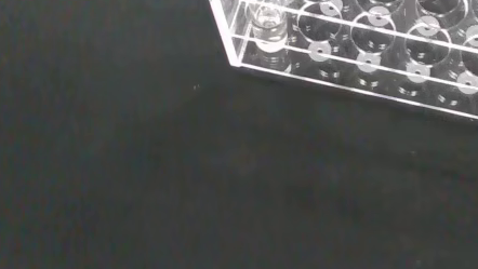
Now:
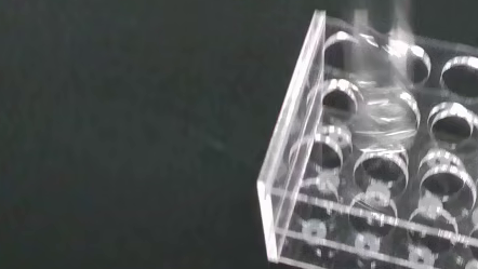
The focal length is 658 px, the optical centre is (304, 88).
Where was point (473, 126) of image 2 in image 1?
out of view
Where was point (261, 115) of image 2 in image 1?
out of view
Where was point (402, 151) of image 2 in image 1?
out of view
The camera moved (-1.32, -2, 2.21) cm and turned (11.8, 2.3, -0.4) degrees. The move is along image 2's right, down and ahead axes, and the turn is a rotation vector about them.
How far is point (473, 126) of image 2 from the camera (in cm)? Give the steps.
Match in image 1: out of view, so can't triangulate
Estimated depth ≈ 32.7 cm
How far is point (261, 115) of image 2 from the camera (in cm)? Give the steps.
Match in image 1: out of view, so can't triangulate
Estimated depth ≈ 33.5 cm
